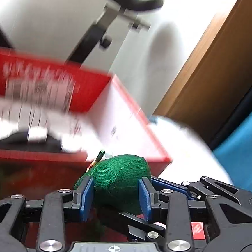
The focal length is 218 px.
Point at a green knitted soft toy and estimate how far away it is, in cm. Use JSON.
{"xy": [122, 182], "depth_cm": 13.7}
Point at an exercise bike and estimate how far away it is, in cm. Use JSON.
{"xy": [92, 39], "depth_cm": 79.4}
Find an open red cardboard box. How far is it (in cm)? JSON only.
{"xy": [37, 158], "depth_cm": 18.1}
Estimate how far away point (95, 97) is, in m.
0.44
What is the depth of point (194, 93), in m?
0.69
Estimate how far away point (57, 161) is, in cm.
19.1
